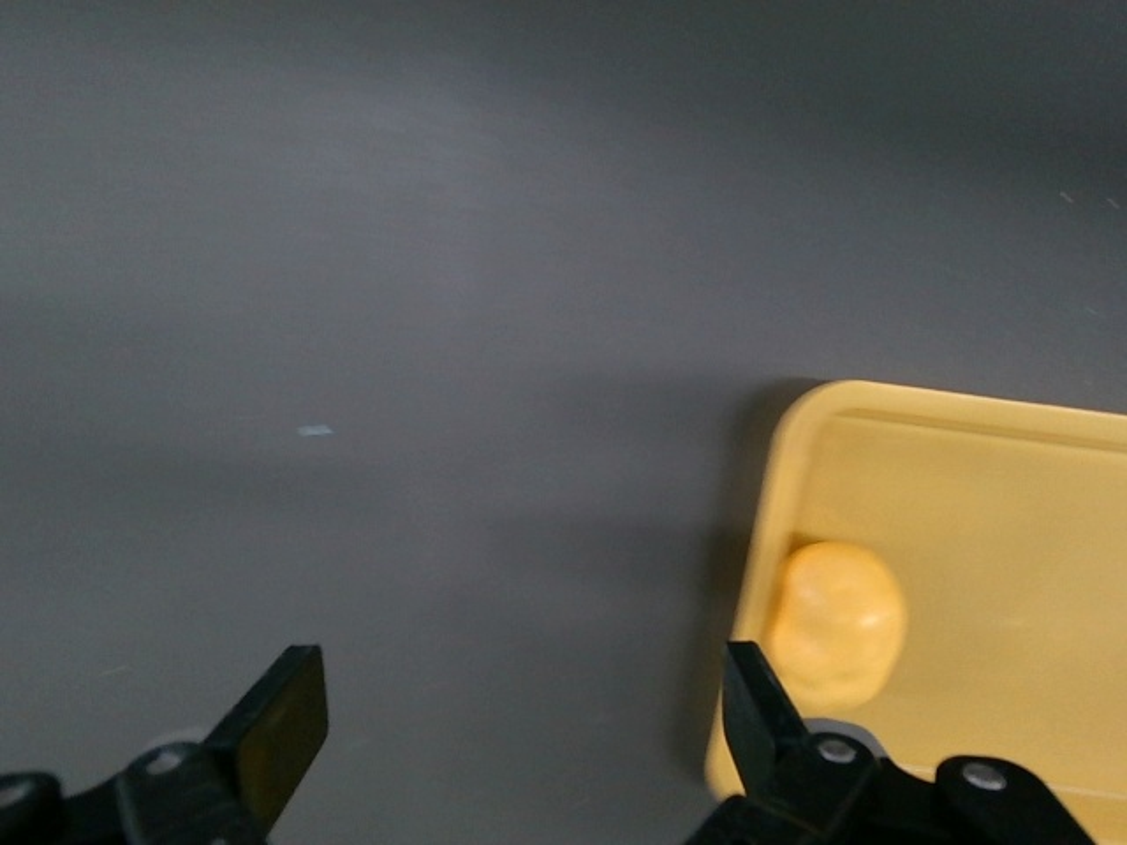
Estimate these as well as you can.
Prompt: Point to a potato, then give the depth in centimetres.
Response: (x=840, y=622), 34.7 cm

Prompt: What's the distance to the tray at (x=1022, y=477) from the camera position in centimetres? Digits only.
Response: 37.0

